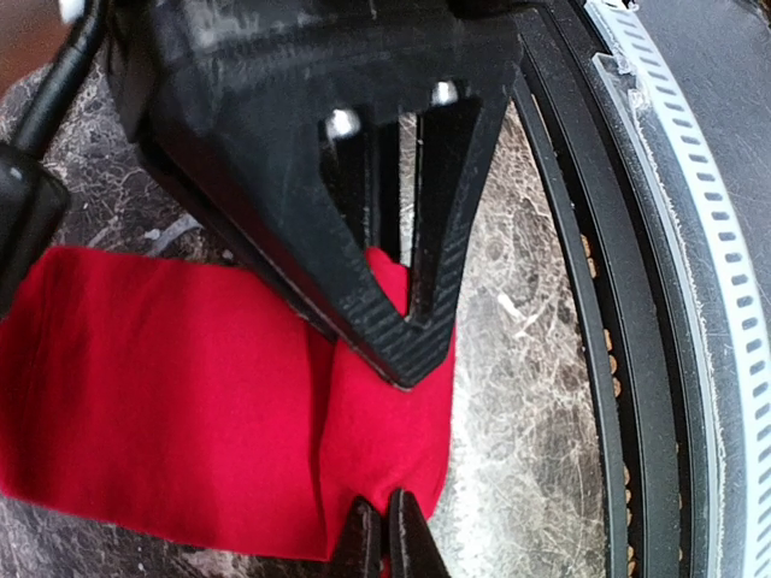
Exercise: find the lateral displacement from the fingertips to the red fabric sock located at (175, 408).
5.6 cm to the left

What's the approach-axis offset to the red fabric sock located at (175, 408) from the fingertips?
1.7 cm

